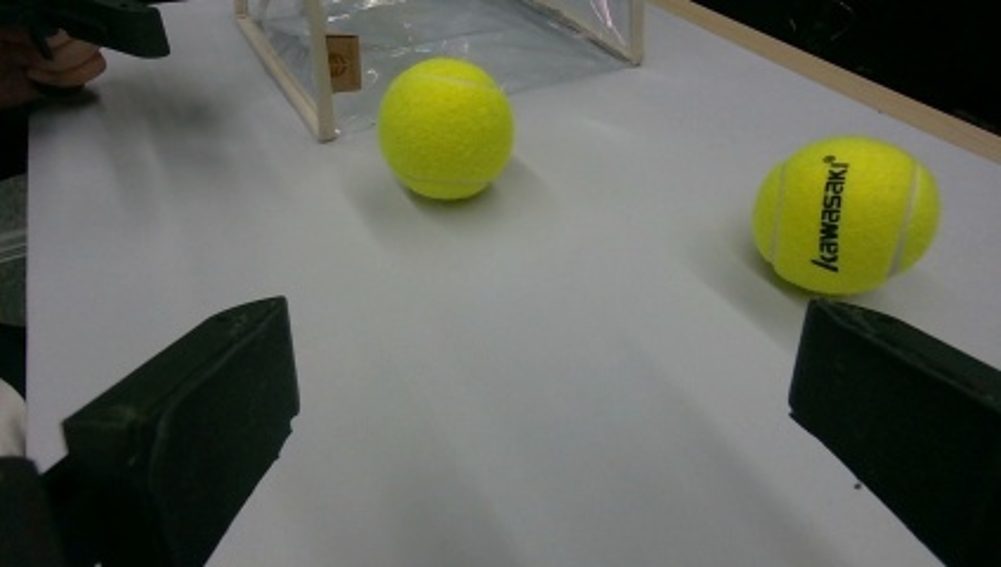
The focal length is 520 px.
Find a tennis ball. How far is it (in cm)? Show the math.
Location: (846, 206)
Edge pixels: (846, 138), (846, 294)
Size in the image = 294 - 138 = 156 px
Actual size ≈ 6.3 cm
Depth = focal length × actual size / size in the image = 520 × 6.3 / 156 = 21.0 cm
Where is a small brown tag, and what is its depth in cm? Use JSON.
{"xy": [343, 43], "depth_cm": 27.4}
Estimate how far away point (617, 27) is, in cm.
39.3
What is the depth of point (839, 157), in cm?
20.0
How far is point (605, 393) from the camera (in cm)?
19.6
